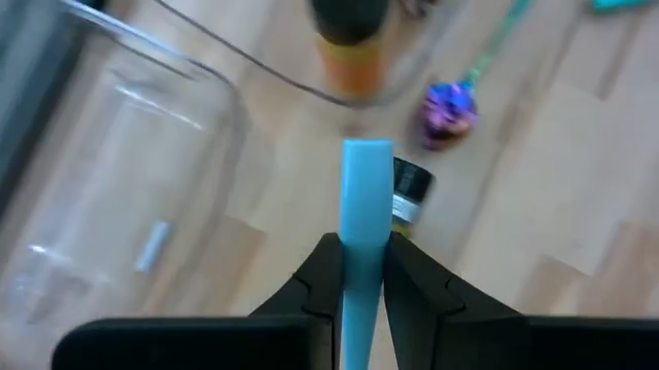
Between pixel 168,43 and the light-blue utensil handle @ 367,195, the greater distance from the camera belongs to pixel 168,43.
